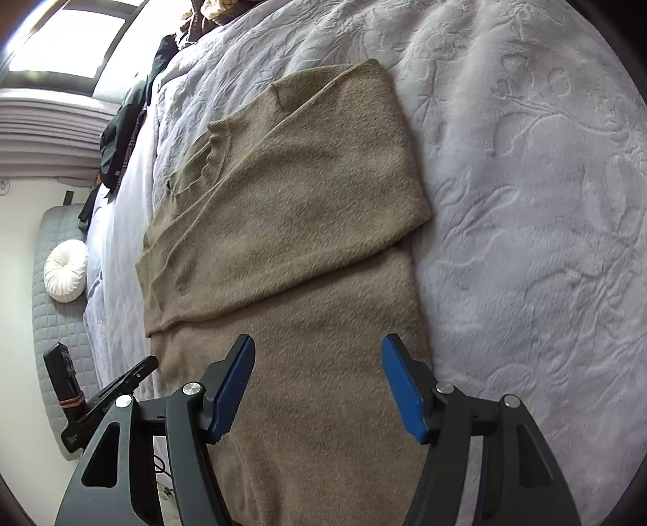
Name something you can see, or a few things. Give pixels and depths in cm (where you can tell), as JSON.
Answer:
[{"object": "white round cushion", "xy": [65, 270]}, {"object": "pale lilac embossed bedspread", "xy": [525, 202], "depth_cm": 9.6}]

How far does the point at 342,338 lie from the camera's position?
0.157 meters

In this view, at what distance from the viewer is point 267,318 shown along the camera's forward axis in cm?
19.5

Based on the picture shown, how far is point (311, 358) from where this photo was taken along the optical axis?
0.170m

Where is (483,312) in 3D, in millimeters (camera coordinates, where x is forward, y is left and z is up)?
(110, -87, -20)

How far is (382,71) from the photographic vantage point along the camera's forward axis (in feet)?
0.474

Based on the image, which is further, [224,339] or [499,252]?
[224,339]

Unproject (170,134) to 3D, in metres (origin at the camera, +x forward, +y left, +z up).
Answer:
(0.349, 0.276, 0.264)

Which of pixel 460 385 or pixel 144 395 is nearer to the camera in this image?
pixel 460 385

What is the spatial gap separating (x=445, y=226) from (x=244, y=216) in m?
0.171

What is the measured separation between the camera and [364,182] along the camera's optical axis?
0.503ft

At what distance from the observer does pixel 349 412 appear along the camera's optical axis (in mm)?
149

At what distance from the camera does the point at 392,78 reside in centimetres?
14.3

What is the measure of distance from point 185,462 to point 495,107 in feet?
0.708

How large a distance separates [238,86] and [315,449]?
0.383m

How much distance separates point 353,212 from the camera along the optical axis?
16.0cm

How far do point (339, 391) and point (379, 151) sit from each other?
162 mm

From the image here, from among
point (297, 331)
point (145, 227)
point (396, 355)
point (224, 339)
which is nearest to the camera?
point (396, 355)
